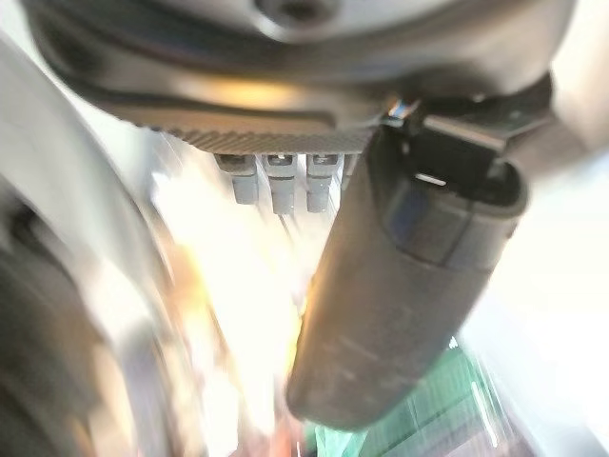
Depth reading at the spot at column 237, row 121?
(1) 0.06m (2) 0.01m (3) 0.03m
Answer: 1
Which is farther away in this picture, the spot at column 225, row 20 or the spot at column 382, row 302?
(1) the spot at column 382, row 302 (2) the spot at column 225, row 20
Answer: 1
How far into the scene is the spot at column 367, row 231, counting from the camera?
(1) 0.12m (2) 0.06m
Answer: 2
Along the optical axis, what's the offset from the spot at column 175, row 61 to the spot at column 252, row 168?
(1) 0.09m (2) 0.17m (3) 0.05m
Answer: 1
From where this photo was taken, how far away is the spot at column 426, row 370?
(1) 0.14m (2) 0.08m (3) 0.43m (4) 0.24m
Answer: 2
